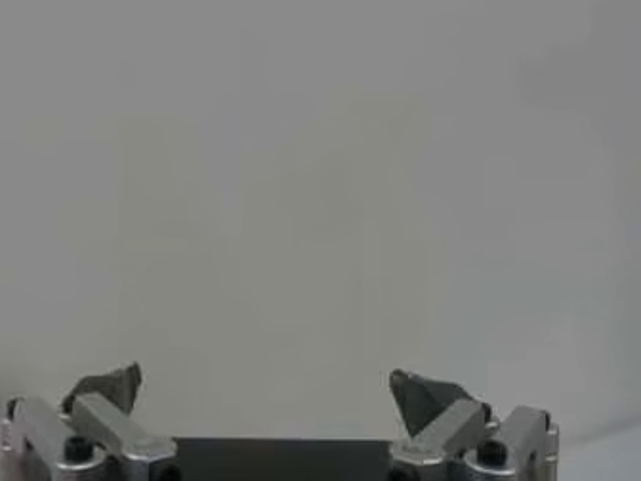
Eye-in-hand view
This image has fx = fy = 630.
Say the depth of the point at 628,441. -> Around 25.3 in.
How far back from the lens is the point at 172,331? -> Around 27.6 in.
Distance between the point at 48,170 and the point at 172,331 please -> Around 9.2 in.
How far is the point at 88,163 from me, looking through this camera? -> Around 27.1 in.
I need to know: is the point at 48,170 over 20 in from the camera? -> Yes.
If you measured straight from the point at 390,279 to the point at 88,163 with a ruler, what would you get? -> Around 14.1 in.
